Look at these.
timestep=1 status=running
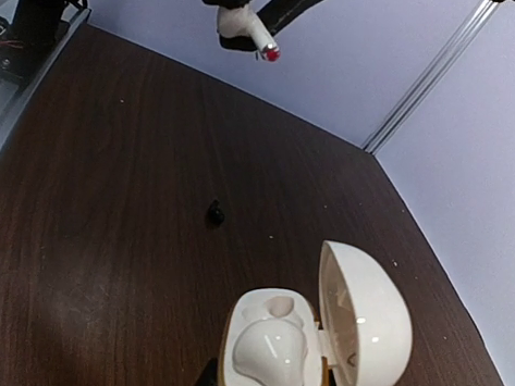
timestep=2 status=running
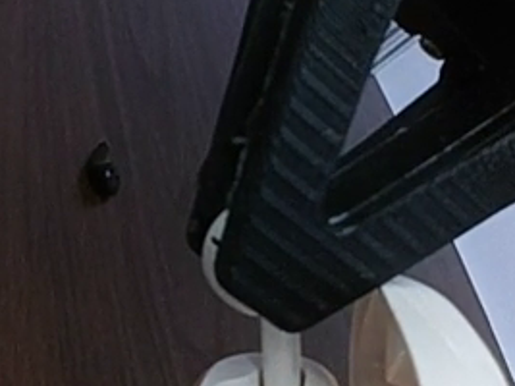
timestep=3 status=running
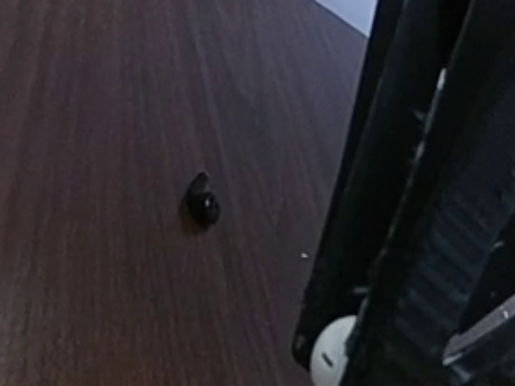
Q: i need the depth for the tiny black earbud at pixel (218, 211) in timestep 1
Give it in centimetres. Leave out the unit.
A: 37.5
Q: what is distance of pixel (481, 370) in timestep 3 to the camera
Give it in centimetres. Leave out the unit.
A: 7.2
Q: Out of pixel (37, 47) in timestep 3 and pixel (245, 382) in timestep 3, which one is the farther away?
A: pixel (37, 47) in timestep 3
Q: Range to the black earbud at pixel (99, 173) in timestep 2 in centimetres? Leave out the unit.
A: 30.3
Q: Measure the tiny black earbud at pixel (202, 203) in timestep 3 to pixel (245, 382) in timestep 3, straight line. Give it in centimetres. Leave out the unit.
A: 8.9
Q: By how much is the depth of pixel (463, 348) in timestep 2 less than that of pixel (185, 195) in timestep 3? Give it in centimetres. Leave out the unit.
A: 22.4
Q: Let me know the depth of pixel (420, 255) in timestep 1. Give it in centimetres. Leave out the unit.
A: 60.7
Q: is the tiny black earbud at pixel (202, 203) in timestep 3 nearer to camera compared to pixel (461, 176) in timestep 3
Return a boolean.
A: False
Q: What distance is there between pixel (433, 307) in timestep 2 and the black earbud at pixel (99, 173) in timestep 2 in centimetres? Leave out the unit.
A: 24.1
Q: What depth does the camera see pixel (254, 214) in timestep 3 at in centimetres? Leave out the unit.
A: 33.0
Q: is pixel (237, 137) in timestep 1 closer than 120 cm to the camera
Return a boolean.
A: True
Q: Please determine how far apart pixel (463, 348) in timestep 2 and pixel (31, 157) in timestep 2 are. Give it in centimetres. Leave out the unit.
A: 24.2
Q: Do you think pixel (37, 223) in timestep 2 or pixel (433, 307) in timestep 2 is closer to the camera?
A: pixel (433, 307) in timestep 2
